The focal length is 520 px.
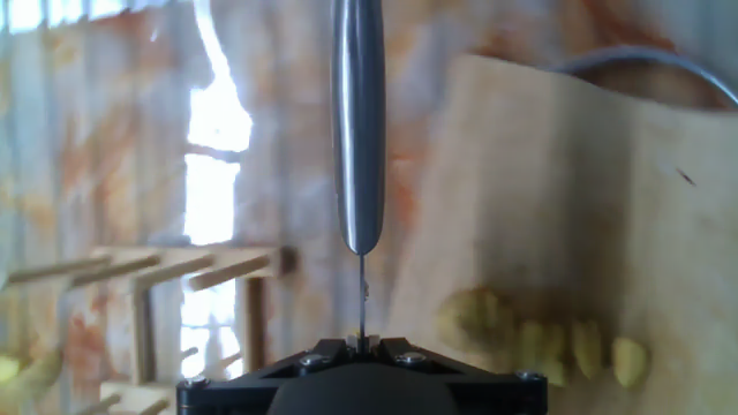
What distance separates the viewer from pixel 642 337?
0.319 meters

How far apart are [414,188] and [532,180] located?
0.260ft

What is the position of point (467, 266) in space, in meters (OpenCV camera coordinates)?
(0.062, 0.042, 0.340)

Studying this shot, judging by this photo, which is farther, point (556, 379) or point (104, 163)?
point (104, 163)

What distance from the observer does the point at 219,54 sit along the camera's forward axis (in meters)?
0.390

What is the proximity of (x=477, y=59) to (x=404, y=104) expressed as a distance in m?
0.058

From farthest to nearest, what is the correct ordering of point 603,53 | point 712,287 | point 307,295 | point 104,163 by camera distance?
point 104,163, point 307,295, point 603,53, point 712,287

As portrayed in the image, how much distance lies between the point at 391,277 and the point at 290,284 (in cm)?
7.7

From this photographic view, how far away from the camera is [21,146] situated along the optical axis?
0.436 metres

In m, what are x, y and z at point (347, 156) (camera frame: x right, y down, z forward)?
(-0.007, -0.014, 0.155)

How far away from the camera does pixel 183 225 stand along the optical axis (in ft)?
1.328

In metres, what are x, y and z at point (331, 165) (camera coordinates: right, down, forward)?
(-0.030, -0.027, 0.375)

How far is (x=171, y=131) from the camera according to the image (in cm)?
40.3

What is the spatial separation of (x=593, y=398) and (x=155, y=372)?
0.325m

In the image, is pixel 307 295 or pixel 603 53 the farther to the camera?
pixel 307 295

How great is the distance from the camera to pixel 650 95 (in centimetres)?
32.2

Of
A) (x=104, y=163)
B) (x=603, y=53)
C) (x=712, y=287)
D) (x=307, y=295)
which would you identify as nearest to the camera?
(x=712, y=287)

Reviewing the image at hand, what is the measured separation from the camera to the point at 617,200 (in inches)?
12.45

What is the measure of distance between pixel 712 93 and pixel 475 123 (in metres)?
0.140

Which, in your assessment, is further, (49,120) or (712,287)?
(49,120)

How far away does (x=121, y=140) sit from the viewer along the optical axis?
1.356 feet

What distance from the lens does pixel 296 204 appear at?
38.3cm

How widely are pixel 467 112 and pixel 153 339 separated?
300 mm
